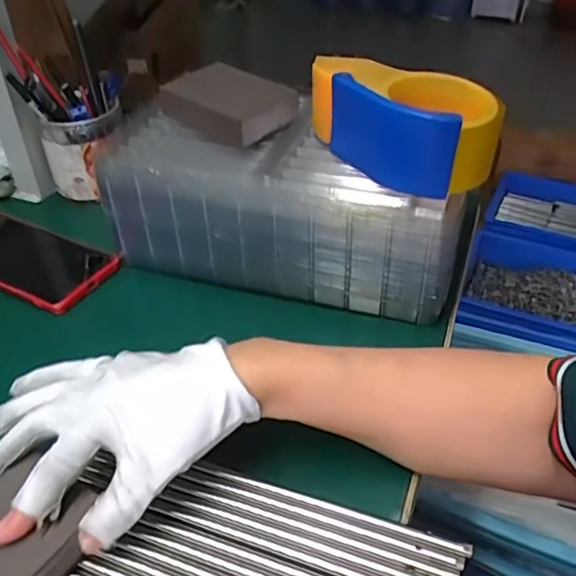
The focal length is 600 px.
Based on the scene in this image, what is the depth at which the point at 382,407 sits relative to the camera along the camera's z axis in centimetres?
33.1

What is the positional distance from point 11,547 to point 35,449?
5.5 cm

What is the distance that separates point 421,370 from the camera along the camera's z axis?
34.3 cm

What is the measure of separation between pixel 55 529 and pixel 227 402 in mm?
106

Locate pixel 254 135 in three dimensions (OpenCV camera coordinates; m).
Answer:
(-0.026, -0.116, 0.454)

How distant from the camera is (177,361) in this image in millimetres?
324

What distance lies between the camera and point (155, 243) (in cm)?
48.7

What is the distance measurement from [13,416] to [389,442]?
21.7 cm

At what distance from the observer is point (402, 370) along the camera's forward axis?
34.3 cm

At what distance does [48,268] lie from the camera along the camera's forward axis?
0.652 meters

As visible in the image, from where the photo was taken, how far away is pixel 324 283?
1.509ft

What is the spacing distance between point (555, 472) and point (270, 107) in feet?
1.049

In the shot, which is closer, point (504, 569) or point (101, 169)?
point (101, 169)

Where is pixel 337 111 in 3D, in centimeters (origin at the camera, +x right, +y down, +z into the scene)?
(3.6, -12.7, 43.1)

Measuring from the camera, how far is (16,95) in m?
0.531

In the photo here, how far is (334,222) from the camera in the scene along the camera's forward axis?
1.385 feet

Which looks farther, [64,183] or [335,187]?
[64,183]

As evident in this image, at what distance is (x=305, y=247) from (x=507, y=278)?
1.100 m

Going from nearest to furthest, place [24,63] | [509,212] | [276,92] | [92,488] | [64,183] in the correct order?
1. [92,488]
2. [276,92]
3. [24,63]
4. [64,183]
5. [509,212]

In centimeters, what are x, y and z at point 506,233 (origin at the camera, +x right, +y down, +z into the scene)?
(55.0, -13.7, 149.9)

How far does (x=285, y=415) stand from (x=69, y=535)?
0.126 metres

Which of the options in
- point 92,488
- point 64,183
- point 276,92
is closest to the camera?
point 92,488

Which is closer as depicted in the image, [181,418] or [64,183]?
[181,418]
